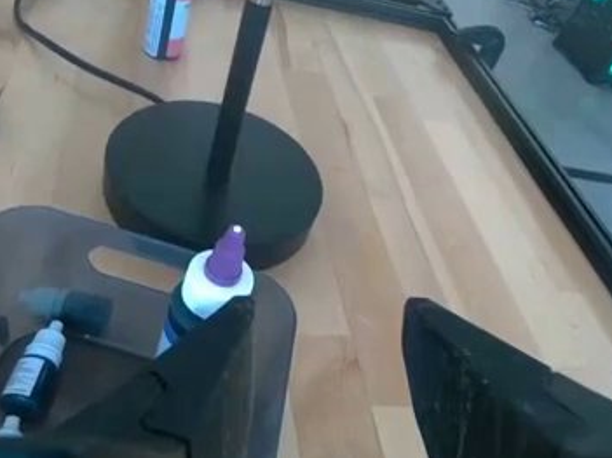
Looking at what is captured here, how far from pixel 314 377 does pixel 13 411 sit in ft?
0.511

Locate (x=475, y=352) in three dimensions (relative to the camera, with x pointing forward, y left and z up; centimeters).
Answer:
(8.0, -2.3, -1.7)

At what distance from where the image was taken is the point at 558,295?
440mm

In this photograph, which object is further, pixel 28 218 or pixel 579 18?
pixel 579 18

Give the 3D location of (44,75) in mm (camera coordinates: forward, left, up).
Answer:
(438, 206, 121)

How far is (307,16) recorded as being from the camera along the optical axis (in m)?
0.664

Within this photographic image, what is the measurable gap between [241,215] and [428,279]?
14.3 centimetres

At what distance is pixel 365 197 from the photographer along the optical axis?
0.454 m

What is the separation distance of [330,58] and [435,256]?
27.9 cm

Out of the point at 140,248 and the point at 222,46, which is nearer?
the point at 140,248

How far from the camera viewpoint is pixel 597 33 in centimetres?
310.2

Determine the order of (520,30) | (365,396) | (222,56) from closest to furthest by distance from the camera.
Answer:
(365,396) < (222,56) < (520,30)

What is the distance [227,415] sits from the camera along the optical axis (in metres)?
0.080

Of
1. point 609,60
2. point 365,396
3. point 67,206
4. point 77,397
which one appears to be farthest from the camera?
point 609,60

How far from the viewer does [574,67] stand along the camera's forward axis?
3206mm

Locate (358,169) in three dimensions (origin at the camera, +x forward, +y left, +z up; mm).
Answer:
(480, -43, 49)

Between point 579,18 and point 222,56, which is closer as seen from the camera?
point 222,56

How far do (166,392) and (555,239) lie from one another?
482mm

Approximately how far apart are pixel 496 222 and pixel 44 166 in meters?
0.353

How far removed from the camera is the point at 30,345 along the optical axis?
10.33 inches

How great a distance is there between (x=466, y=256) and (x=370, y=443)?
18.6cm

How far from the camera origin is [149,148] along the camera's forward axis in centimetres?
37.5

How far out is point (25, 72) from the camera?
433 millimetres
